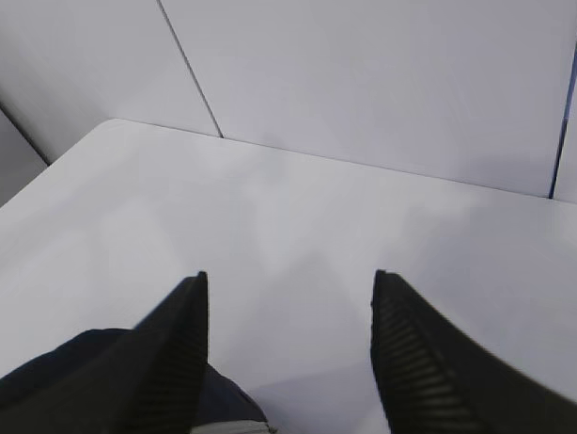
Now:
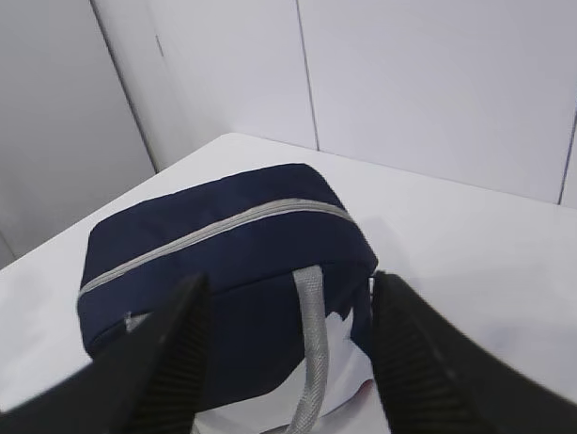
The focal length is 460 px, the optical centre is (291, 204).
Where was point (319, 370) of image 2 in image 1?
out of view
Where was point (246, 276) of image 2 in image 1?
out of view
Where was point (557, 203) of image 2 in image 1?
[548, 197]
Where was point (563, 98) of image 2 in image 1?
[552, 52]
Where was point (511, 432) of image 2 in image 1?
on the gripper
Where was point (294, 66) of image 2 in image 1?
[157, 29]
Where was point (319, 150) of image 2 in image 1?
[222, 137]
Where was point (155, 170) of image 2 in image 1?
[52, 164]
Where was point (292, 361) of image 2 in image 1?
out of view
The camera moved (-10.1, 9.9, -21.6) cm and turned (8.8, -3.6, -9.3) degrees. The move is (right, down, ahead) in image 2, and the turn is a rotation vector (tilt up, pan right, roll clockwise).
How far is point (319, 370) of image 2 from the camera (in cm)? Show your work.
Match in image 1: out of view, so can't triangulate
Depth by eye: about 32.1 cm
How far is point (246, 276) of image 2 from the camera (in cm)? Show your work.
Match in image 1: out of view, so can't triangulate
Depth by eye: about 32.0 cm
